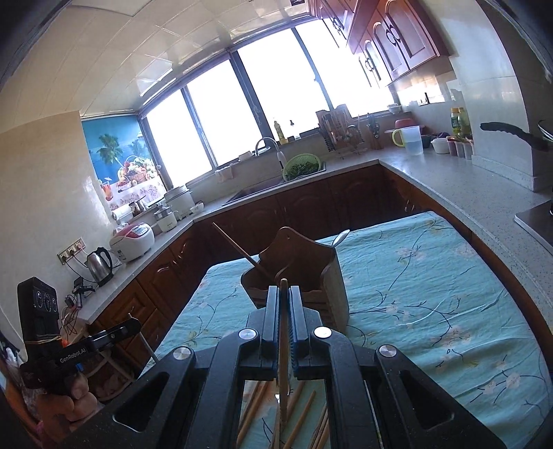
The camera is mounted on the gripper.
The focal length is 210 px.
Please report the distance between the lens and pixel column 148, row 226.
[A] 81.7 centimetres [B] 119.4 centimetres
[B] 119.4 centimetres
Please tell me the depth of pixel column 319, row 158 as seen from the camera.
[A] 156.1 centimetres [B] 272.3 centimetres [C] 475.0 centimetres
[A] 156.1 centimetres
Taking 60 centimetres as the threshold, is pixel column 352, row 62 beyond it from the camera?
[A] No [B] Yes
[B] Yes
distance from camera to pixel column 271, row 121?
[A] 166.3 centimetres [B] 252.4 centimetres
[A] 166.3 centimetres
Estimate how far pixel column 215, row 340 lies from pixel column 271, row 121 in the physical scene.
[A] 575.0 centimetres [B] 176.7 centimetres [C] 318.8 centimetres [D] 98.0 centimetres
[B] 176.7 centimetres
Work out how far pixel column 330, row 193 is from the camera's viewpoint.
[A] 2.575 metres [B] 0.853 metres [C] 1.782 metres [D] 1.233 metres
[D] 1.233 metres
